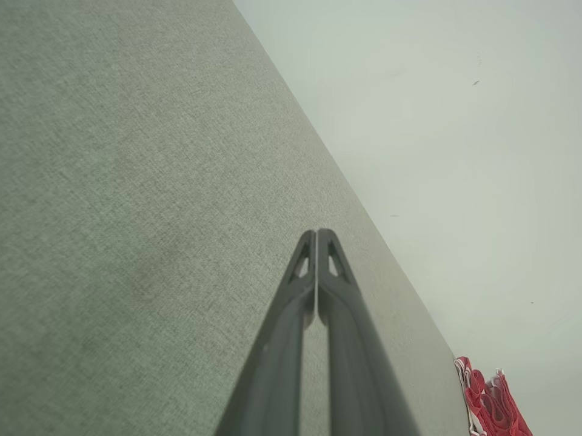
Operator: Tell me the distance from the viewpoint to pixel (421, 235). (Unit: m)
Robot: In this image, the depth of pixel (421, 235) is roughly 0.682 m.
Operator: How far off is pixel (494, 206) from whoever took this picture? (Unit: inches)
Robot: Measured from the camera, pixel (494, 206) is 24.0 in away.
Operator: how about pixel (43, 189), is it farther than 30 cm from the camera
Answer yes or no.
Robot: no
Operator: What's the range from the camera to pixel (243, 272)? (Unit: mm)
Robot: The distance from the camera to pixel (243, 272) is 207 mm.
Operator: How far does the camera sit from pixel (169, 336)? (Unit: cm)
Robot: Seen from the camera, pixel (169, 336) lies at a depth of 15.6 cm.
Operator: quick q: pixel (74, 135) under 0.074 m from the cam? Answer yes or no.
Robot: no
